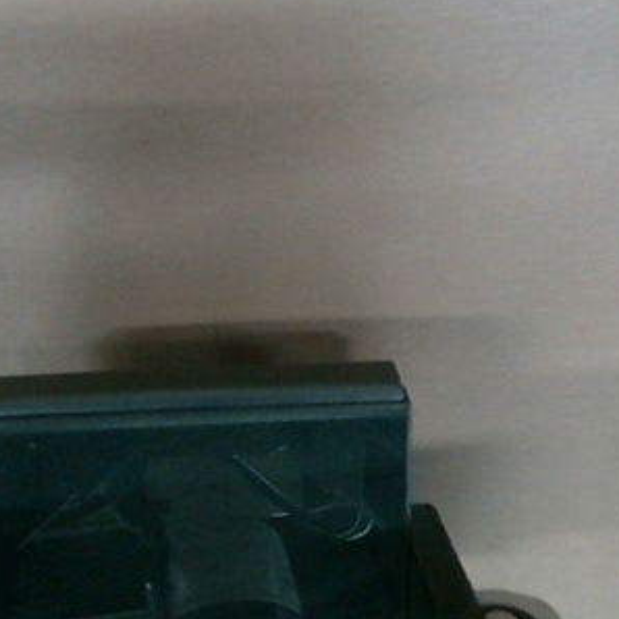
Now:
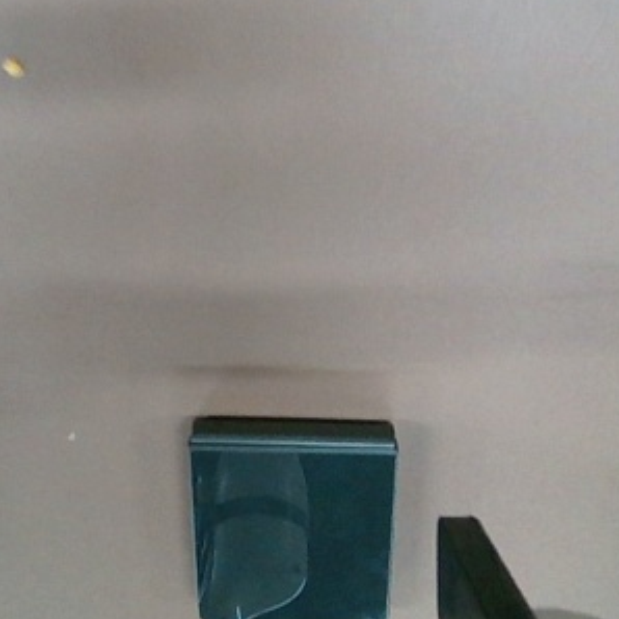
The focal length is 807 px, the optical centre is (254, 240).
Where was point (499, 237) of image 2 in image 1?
out of view
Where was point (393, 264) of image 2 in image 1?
[521, 61]
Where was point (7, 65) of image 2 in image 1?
out of view
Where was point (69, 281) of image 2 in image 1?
out of view
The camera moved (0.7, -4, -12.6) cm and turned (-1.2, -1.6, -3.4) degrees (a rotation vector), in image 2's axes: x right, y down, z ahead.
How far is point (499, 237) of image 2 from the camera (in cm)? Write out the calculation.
Match in image 1: out of view, so can't triangulate
Depth by eye ≈ 26.0 cm
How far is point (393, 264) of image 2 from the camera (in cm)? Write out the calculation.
Match in image 1: (521, 61)
Lens distortion: small
Without the rotation = (521, 61) rotated by (1.2, 1.6, 3.4) degrees = (558, 58)
Parallax in y = 58 - 264 = -206 px
Pixels from centre = 58 - 240 = -182 px
Depth = (focal length × move down - pixels from centre × move ahead) / parallax = (807 × (-4) - (-182) × (-12.6)) / (-206) = (-3228 - 2293.2) / (-206) = -5521.2 / (-206) = 26.8 cm
